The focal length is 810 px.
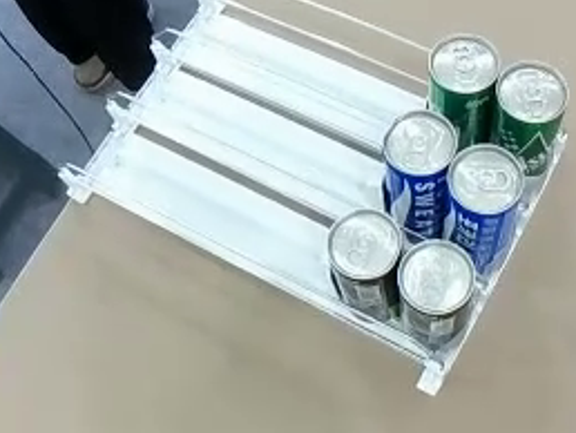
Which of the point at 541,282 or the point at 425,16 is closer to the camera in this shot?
the point at 541,282

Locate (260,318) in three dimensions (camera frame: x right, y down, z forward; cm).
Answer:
(-2.3, 8.4, 66.1)

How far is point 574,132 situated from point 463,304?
0.834 feet

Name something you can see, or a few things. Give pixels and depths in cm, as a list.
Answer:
- dispenser (228, 135): 72.9 cm
- cans (452, 190): 52.5 cm

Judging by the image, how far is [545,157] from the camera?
616 millimetres

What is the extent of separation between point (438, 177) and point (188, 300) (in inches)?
9.88

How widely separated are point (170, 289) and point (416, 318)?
23.6 cm

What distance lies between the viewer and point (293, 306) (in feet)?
2.165

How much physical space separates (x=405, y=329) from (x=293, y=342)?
0.320ft

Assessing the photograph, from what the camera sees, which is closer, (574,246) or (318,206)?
(574,246)

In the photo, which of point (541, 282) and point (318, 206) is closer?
point (541, 282)

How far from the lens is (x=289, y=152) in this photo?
28.02 inches

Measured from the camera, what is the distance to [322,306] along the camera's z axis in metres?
0.652

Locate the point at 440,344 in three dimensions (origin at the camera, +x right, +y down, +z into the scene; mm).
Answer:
(116, 96, 595)

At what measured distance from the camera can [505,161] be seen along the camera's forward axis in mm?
528

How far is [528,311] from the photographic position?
630 millimetres

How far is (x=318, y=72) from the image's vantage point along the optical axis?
740 mm

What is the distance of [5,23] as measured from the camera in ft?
6.586
